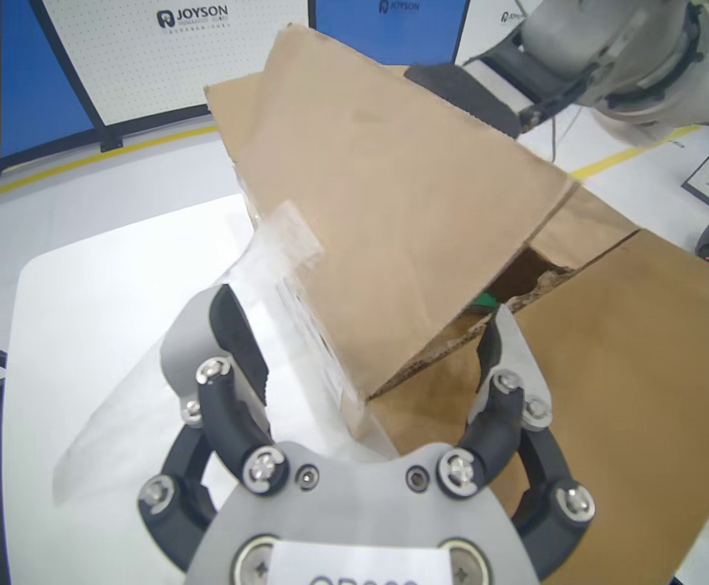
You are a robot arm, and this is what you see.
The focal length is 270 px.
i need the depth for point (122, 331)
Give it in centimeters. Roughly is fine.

The estimated depth of point (122, 331) from the camera is 31 centimeters.

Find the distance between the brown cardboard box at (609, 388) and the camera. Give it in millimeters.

Along the camera's viewing axis, the brown cardboard box at (609, 388) is 137 millimeters out.

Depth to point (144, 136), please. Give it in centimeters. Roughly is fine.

The distance between the lens and point (144, 136) is 169 centimeters.

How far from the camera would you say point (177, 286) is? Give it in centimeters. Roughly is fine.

The distance from the camera to point (177, 286) is 35 centimeters.

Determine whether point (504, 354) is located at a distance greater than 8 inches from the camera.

no

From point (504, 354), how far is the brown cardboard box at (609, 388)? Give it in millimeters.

From point (504, 354) to the brown cardboard box at (609, 388) it is 101 millimeters.

